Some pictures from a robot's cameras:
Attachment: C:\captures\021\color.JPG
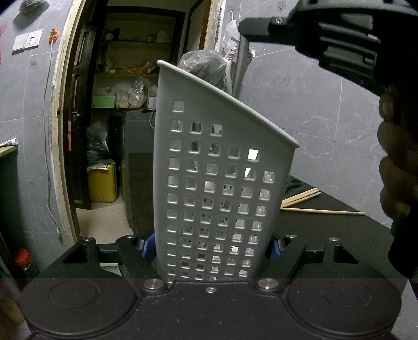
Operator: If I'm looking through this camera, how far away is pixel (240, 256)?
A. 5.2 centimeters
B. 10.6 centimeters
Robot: B
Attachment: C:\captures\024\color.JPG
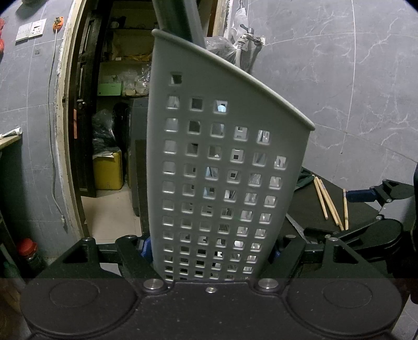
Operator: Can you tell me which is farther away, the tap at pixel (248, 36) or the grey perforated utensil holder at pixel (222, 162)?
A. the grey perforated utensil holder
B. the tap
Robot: B
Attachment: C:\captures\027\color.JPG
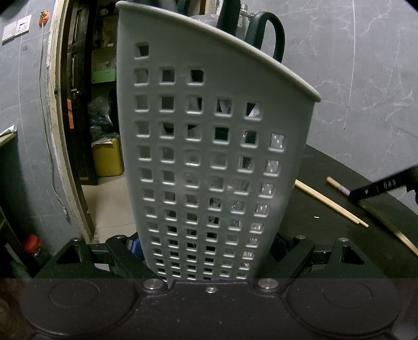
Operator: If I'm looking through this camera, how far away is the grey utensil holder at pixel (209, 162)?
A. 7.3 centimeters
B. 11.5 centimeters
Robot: A
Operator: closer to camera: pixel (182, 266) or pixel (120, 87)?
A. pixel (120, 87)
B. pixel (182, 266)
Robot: A
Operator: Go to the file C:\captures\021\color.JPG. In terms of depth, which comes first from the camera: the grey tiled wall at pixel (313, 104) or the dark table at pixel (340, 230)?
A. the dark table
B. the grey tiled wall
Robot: A
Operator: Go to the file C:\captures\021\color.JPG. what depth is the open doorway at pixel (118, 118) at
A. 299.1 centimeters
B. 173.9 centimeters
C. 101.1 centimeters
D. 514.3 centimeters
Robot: B
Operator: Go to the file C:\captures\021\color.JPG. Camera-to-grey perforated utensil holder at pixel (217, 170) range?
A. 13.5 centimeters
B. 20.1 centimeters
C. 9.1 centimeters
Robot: C
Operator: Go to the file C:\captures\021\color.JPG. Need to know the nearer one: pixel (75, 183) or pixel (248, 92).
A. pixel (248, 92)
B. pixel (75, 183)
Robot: A
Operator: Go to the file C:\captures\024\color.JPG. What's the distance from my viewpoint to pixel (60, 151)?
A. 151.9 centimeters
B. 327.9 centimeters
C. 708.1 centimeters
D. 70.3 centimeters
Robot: D
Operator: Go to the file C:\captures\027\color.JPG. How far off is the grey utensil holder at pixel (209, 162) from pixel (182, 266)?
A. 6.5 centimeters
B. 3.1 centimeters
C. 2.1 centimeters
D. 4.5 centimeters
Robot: A
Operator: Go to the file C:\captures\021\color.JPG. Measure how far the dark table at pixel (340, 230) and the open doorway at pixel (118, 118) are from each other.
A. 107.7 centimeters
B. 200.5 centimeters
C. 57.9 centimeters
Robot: B
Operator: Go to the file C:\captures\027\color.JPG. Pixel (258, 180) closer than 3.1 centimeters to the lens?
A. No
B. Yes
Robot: A
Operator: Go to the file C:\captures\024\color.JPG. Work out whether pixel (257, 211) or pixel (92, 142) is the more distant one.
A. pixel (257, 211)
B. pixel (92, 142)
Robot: B
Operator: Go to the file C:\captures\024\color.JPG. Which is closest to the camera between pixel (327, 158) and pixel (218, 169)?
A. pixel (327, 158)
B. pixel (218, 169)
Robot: B
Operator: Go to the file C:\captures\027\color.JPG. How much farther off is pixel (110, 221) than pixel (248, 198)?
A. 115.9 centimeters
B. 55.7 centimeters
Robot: A
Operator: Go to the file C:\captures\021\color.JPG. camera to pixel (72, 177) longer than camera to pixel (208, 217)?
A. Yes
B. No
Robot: A
